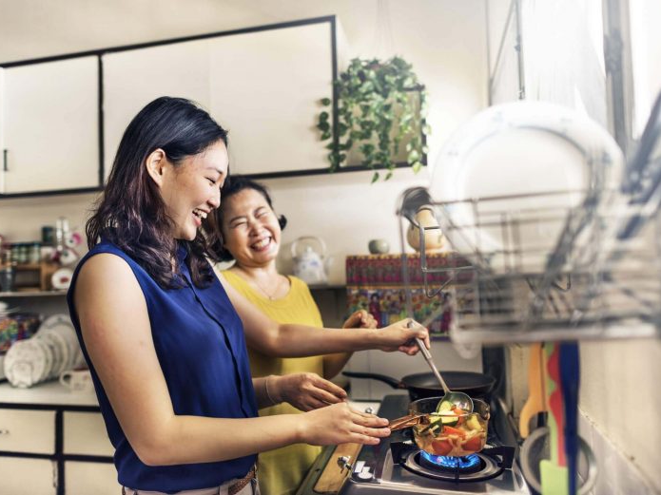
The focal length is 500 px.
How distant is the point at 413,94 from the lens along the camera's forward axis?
6.85 feet

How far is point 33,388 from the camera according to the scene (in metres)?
2.28

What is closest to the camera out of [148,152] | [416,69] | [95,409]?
[148,152]

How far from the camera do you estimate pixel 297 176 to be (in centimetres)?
209

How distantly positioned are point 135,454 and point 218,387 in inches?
7.9

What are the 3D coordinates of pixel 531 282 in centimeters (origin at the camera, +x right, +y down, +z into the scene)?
(20, 3, 50)

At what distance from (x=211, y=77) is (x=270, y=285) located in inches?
38.4

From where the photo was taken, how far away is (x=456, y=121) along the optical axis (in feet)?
7.53

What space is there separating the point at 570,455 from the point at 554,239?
22 cm

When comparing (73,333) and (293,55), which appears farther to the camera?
(73,333)

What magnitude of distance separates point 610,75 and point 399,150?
146 cm

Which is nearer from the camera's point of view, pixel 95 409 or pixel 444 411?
pixel 444 411

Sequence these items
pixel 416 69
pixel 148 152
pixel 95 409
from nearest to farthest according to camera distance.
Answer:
pixel 148 152 → pixel 95 409 → pixel 416 69

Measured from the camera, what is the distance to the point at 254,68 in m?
2.10

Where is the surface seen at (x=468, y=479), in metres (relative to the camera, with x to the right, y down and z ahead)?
(0.26, 0.44, 0.97)

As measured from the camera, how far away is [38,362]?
230cm

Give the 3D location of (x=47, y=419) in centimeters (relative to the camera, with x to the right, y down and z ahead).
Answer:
(-115, 70, 202)

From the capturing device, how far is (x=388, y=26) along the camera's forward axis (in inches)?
93.1

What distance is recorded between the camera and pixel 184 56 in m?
2.16

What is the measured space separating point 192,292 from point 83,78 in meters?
1.67

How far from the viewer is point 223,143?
1137mm

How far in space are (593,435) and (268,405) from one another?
727 millimetres

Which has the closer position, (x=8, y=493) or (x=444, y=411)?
(x=444, y=411)
